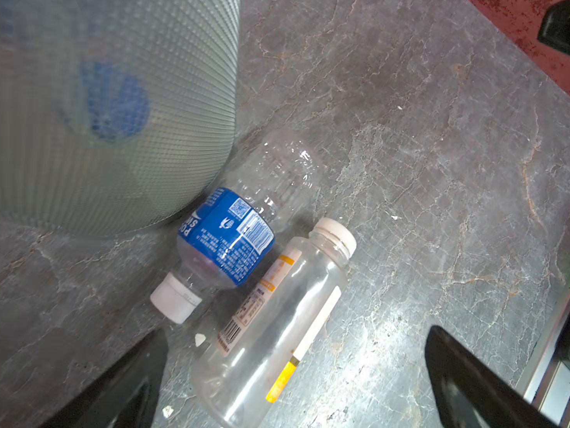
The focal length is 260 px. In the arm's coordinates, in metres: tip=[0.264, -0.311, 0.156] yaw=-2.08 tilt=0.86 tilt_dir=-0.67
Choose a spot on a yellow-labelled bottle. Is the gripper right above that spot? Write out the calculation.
Yellow-labelled bottle: pixel (277, 325)
Going straight down, the gripper lands at: (269, 326)
Error right in the picture ≈ 0.006 m
Error up in the picture ≈ 0.000 m
Picture right, in the arm's axes = (cos(yaw), sin(yaw)) = (cos(-2.08), sin(-2.08)) = (-0.487, -0.873)
Picture up, in the arm's axes = (-sin(yaw), cos(yaw)) = (0.873, -0.487)
Move = error right × picture right + error up × picture up = 0.006 × (-0.487, -0.873) + 0.000 × (0.873, -0.487) = (-0.003, -0.005) m
Goal = tip + move = (0.264, -0.311) + (-0.003, -0.005) = (0.261, -0.316) m
Distance to move = √((-0.003)² + (-0.005)²) = 0.006 m
Lined up (within 0.02 m)? 0.006 < 0.02, so yes
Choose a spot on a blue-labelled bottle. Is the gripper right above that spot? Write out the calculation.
Blue-labelled bottle: pixel (227, 236)
Going straight down, the gripper lands at: (269, 326)
Error right in the picture ≈ -0.032 m
Error up in the picture ≈ 0.054 m
Picture right, in the arm's axes = (cos(yaw), sin(yaw)) = (cos(-2.08), sin(-2.08)) = (-0.487, -0.873)
Picture up, in the arm's axes = (-sin(yaw), cos(yaw)) = (0.873, -0.487)
Move = error right × picture right + error up × picture up = -0.032 × (-0.487, -0.873) + 0.054 × (0.873, -0.487) = (0.063, 0.002) m
Goal = tip + move = (0.264, -0.311) + (0.063, 0.002) = (0.327, -0.309) m
Distance to move = √(0.063² + 0.002²) = 0.063 m
Lined up (within 0.02 m)? 0.063 ≥ 0.02, so no
